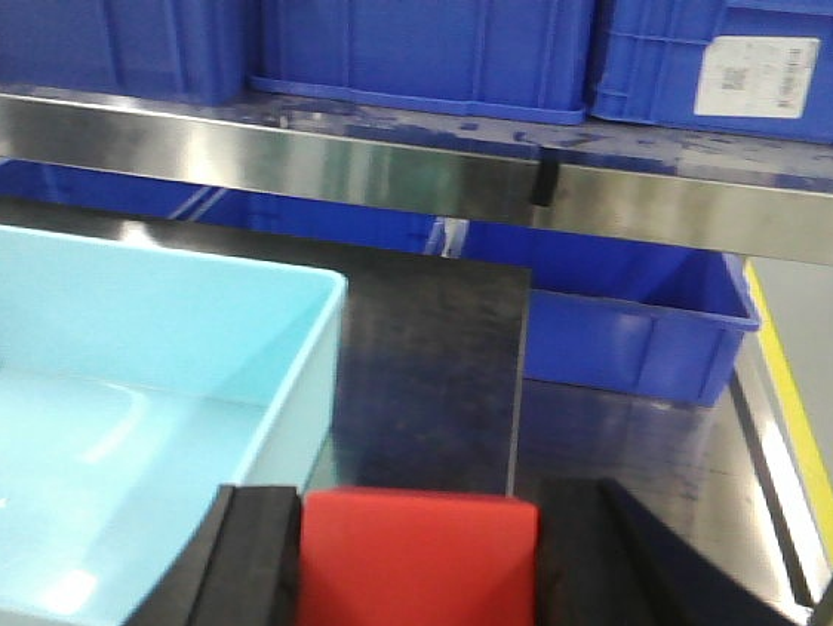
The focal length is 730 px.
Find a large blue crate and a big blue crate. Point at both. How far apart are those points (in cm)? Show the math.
Large blue crate: pixel (178, 51), depth ≈ 65.8 cm
Big blue crate: pixel (478, 58), depth ≈ 71.6 cm
Difference across the image ≈ 27.3 cm
Depth difference = 71.6 − 65.8 = 5.8 cm
Straight-line distance = √(difference across the image² + depth difference²) = √(27.3² + 5.8²) = 27.9 cm
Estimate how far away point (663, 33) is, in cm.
69.2
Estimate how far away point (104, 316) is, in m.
0.444
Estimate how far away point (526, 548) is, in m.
0.105
